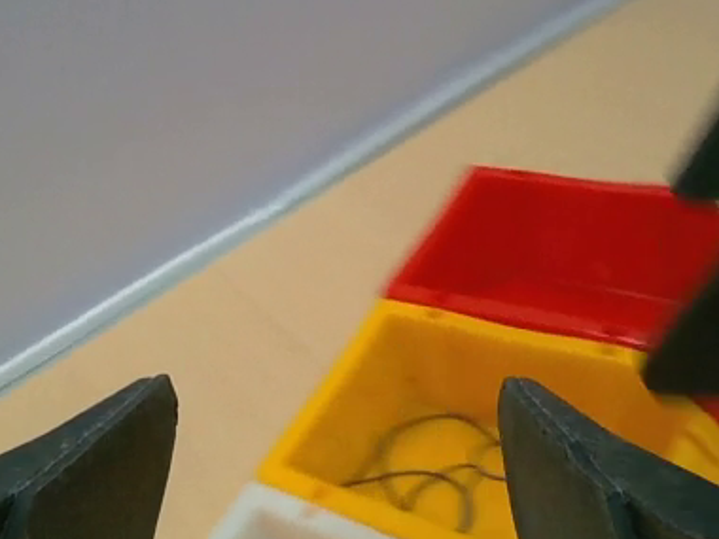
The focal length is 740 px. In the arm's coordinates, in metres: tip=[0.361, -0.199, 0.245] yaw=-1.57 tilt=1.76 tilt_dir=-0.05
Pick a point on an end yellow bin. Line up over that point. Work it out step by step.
End yellow bin: pixel (390, 449)
Going straight down, the gripper lands: below the picture
Error right in the picture: about -0.036 m
Error up in the picture: about 0.162 m
Picture right, in the arm's axes = (cos(yaw), sin(yaw)) = (cos(-1.57), sin(-1.57)) = (0.001, -1.000)
Picture up, in the arm's axes = (-sin(yaw), cos(yaw)) = (1.000, 0.001)
Move = error right * picture right + error up * picture up = -0.036 * (0.001, -1.000) + 0.162 * (1.000, 0.001) = (0.162, 0.036) m
Goal = tip + move = (0.361, -0.199) + (0.162, 0.036) = (0.523, -0.163) m
Distance to move = sqrt(0.162^2 + 0.036^2) = 0.166 m
Lined up before moving (within 0.02 m)? 0.166 >= 0.02, so no
